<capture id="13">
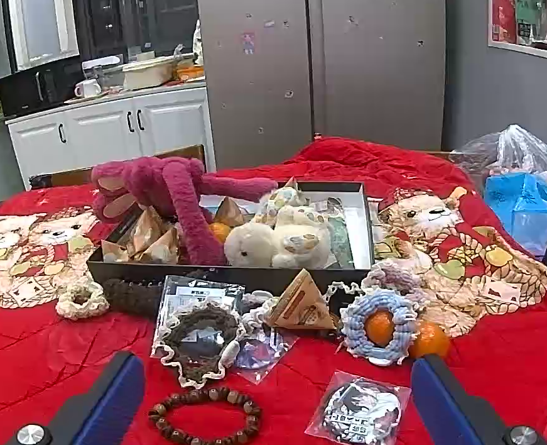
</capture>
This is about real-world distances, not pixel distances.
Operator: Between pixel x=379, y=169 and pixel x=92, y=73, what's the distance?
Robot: 1.99 m.
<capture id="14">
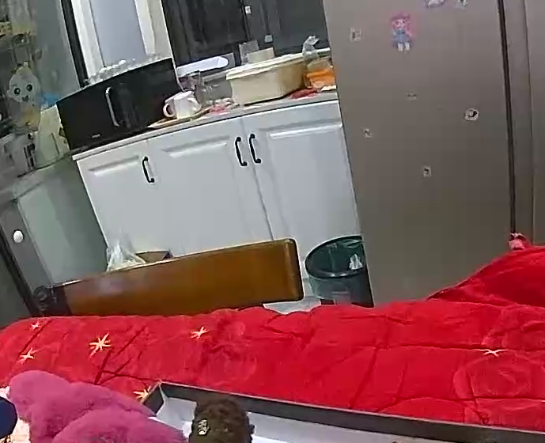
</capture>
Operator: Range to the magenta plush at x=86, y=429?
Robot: 0.20 m.
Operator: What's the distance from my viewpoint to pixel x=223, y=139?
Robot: 1.75 m.
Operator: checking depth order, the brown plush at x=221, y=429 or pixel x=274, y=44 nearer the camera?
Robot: The brown plush at x=221, y=429.
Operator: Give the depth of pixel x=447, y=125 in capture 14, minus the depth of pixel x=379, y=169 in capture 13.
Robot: 0.40 m.
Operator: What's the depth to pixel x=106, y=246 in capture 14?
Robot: 2.44 m.
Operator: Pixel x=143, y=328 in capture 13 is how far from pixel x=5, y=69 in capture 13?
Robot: 2.51 m.
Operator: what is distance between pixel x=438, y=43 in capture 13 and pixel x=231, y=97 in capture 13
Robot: 0.79 m.
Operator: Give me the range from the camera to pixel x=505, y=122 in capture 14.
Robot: 0.98 m.
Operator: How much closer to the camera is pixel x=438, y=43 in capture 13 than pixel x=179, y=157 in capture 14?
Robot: 0.64 m.
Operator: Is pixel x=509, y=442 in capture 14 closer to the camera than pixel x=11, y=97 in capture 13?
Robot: Yes.
